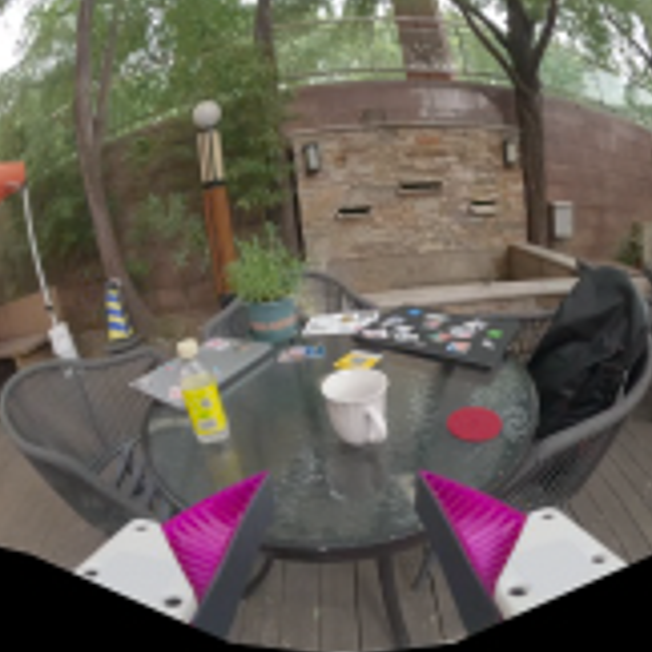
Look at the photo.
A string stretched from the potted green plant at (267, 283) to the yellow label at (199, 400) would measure 17 inches.
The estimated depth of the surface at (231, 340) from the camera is 37 inches.
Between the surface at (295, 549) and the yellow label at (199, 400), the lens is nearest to the surface at (295, 549).
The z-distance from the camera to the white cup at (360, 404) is 18 inches.
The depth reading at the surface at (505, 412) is 20 inches.
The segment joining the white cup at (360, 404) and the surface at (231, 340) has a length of 22 inches.
